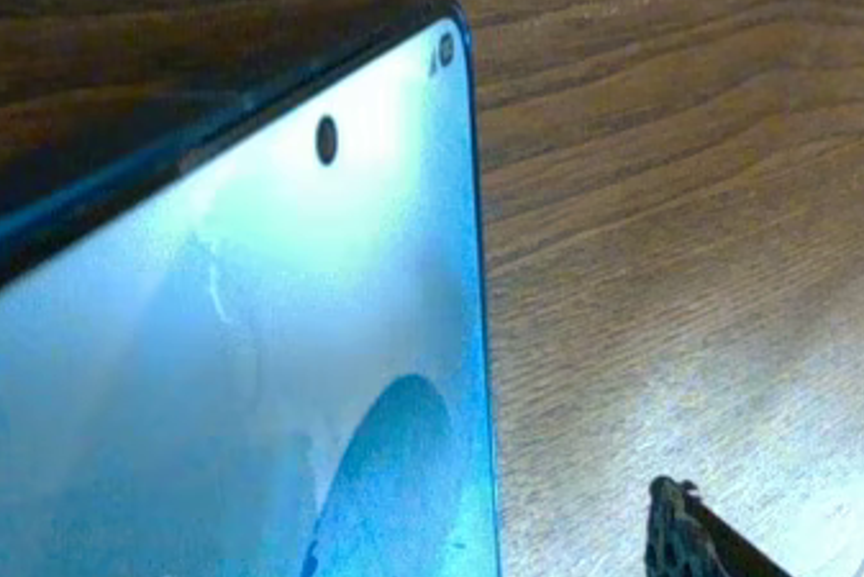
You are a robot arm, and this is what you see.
At what distance from the camera does the phone appear?
(a) 3 in
(b) 5 in
=> a
To grab the phone, do I steer left or right?
(a) left
(b) right
=> a
What vertical correction in the tool frame aligns the tool tip with the phone?
(a) 1 in down
(b) 1 in up
=> b
